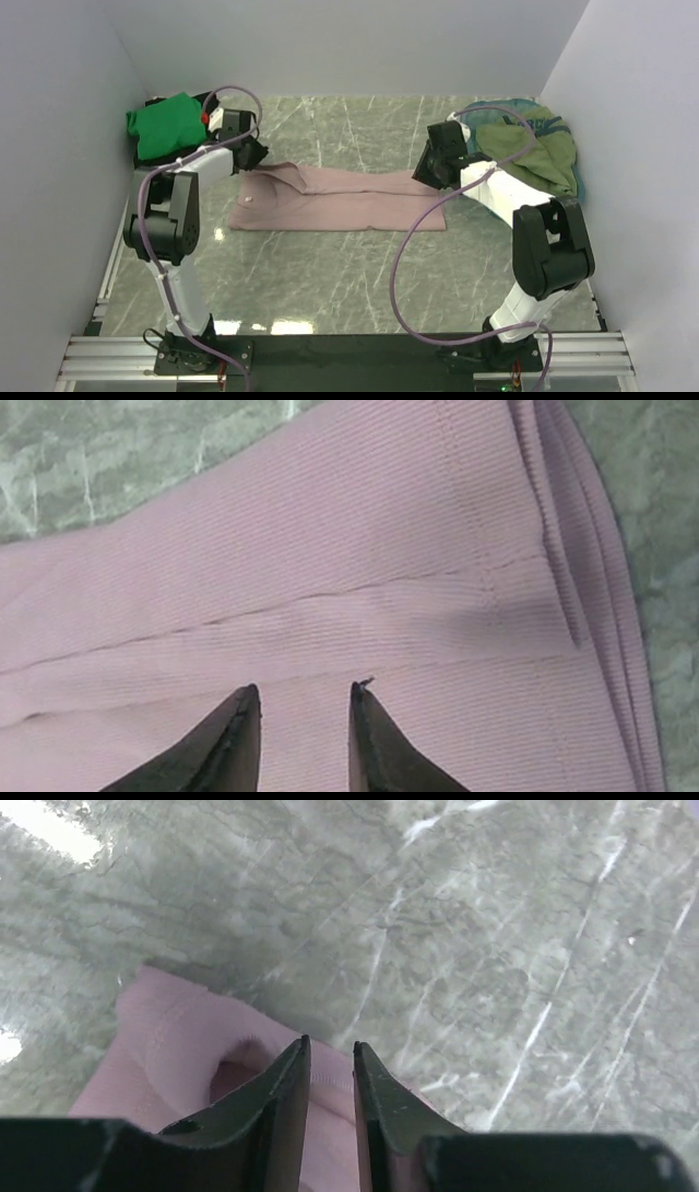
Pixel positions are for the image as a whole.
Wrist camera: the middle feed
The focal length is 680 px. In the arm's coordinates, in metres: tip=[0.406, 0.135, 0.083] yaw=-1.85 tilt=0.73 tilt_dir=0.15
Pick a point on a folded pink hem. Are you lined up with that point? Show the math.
Folded pink hem: at (330, 540)
Going straight down, the gripper lands at: (385, 636)
Offset right in the image ≈ -0.015 m
Offset up in the image ≈ 0.030 m
Image right, in the arm's axes = (cos(yaw), sin(yaw)) = (cos(-1.85), sin(-1.85)) = (-0.276, -0.961)
Image up, in the arm's axes = (-sin(yaw), cos(yaw)) = (0.961, -0.276)
Move = offset right · image right + offset up · image up = -0.015 · (-0.276, -0.961) + 0.030 · (0.961, -0.276) = (0.033, 0.006) m
New position = tip + move = (0.406, 0.135) + (0.033, 0.006) = (0.439, 0.141) m
Distance to move = √(0.033² + 0.006²) = 0.034 m
Lined up (within 0.02 m)? 0.034 ≥ 0.02, so no
